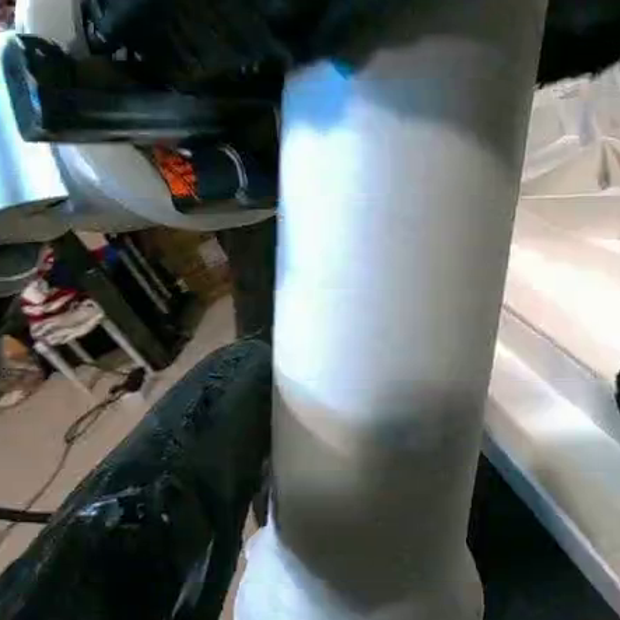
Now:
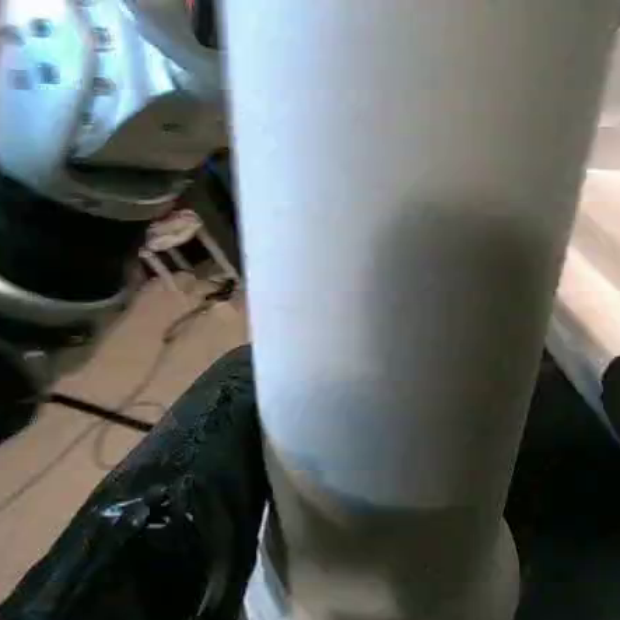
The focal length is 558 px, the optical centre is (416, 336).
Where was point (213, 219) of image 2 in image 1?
[117, 306]
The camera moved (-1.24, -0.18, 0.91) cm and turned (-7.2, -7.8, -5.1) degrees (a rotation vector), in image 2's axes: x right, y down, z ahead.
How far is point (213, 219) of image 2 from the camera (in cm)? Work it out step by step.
Match in image 1: (117, 306)
Lens distortion: small
Corrected for the turn = (117, 306) rotated by (7.2, 7.8, 5.1) degrees = (211, 217)
Disparity in x = 211 - 213 = -2 px, too small to triangulate
Estimated depth ≈ 218.3 cm
